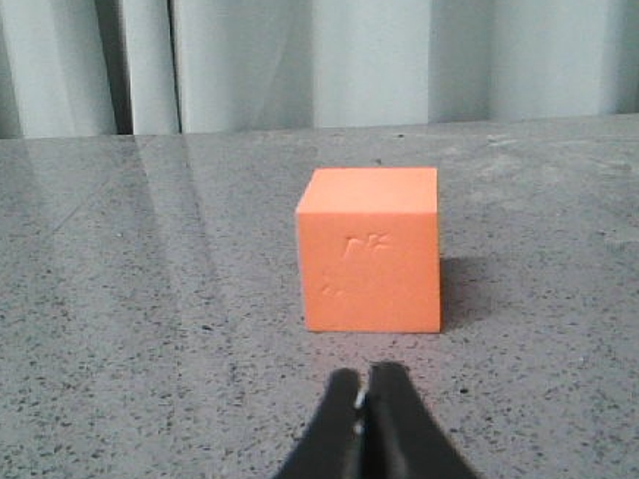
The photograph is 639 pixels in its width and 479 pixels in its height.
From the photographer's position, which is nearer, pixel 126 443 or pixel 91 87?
pixel 126 443

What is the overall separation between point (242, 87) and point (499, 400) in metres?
0.47

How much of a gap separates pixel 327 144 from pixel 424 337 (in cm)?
33.2

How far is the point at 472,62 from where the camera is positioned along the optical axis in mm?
654

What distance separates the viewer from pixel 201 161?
1.952ft

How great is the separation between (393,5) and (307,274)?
38.3cm

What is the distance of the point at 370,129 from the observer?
26.03 inches

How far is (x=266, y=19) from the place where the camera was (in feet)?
2.16

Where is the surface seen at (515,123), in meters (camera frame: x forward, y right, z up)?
(0.646, 0.178, 0.105)

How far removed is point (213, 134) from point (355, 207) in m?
0.40

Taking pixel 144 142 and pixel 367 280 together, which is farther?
pixel 144 142

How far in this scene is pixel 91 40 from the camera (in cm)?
66.2

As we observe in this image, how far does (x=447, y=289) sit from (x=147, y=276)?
16.3cm

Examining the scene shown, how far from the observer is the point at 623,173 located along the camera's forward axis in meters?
0.50

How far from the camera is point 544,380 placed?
0.28 meters

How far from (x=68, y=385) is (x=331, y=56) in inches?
17.11

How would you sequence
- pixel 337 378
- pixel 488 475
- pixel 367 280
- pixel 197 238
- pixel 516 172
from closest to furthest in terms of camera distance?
1. pixel 337 378
2. pixel 488 475
3. pixel 367 280
4. pixel 197 238
5. pixel 516 172

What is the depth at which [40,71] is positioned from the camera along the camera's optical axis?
66.8 cm

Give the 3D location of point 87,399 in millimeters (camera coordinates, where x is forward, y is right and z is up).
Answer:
(298, -92, -64)

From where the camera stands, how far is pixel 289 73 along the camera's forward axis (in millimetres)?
678

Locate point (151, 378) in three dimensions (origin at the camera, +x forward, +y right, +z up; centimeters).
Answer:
(30.8, -6.9, -5.8)

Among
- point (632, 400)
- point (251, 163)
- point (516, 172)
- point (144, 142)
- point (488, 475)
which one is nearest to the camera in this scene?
point (488, 475)

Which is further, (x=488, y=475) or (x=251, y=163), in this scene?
(x=251, y=163)
